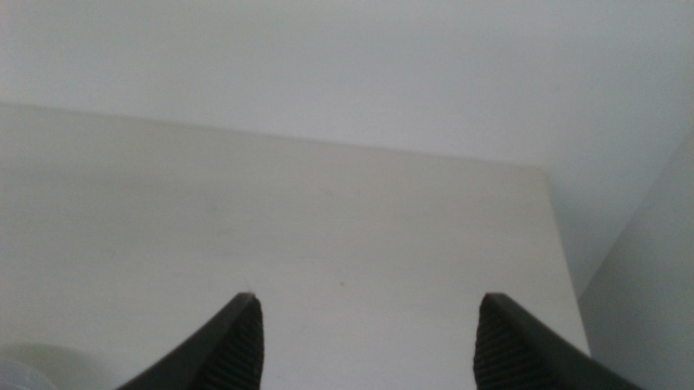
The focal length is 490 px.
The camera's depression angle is 43 deg.
